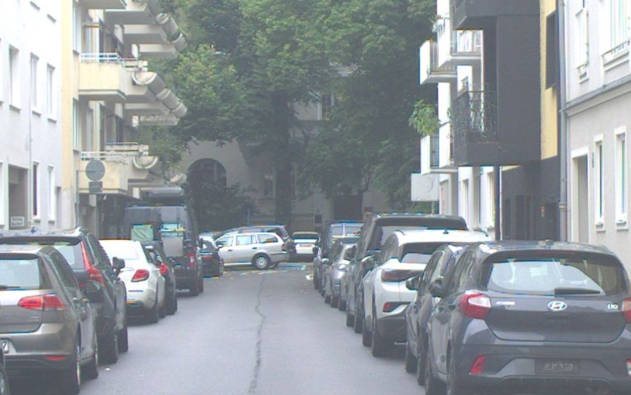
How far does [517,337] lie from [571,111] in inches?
1063

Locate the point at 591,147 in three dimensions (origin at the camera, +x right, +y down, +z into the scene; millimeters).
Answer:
(5015, -900, 43320)

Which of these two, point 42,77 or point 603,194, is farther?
point 42,77

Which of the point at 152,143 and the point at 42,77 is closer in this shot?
the point at 42,77

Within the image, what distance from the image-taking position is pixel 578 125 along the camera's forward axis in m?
45.4

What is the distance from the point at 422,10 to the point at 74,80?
54.0ft

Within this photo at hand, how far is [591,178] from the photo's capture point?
4314 cm

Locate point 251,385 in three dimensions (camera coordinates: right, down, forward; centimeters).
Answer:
(-65, 186, 2364)

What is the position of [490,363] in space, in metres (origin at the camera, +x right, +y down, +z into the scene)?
(1.43, 1.35, 19.46)

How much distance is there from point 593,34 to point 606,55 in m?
2.38

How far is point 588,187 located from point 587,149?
690 millimetres

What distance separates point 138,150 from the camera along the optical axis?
78763 mm

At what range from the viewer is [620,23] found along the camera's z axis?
38.9 meters

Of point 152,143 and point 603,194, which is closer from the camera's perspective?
point 603,194

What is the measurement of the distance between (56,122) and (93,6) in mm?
8725

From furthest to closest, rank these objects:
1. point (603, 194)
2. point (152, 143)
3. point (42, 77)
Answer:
point (152, 143)
point (42, 77)
point (603, 194)

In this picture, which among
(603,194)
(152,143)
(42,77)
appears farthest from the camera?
(152,143)

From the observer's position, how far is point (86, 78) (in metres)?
67.4

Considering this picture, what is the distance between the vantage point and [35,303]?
2225 cm

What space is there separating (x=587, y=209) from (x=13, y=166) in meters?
14.5

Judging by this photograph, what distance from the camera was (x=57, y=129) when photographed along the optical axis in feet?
196

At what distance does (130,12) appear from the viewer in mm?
79575

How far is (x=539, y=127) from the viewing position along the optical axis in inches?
1871
